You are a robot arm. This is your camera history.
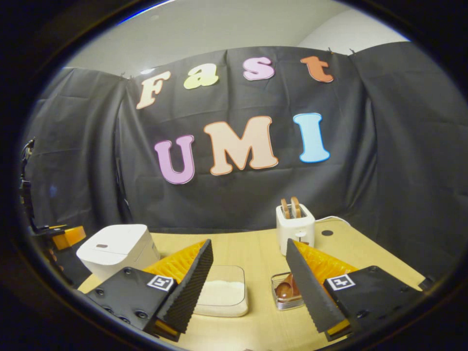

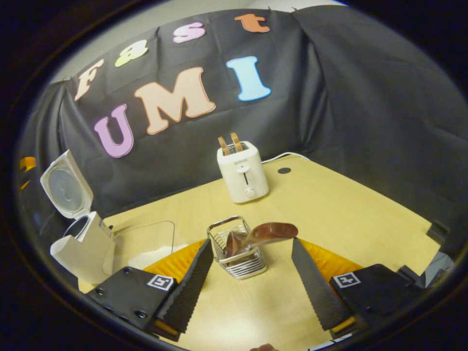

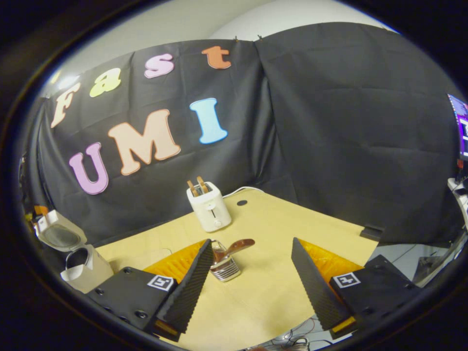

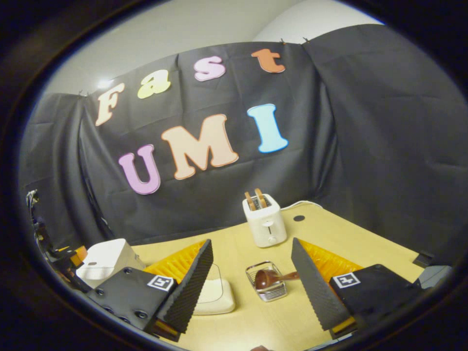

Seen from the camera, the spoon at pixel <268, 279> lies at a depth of 278 mm.
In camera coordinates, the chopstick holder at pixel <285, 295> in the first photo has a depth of 239 mm.
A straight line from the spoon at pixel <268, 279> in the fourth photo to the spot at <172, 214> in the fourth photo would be 679 mm long.
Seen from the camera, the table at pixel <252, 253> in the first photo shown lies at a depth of 543 mm.
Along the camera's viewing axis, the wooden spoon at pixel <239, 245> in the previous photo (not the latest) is 289 mm out.
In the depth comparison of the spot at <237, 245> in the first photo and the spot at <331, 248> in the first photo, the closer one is the spot at <331, 248> in the first photo.
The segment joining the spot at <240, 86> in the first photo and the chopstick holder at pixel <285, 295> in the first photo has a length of 1071 mm.
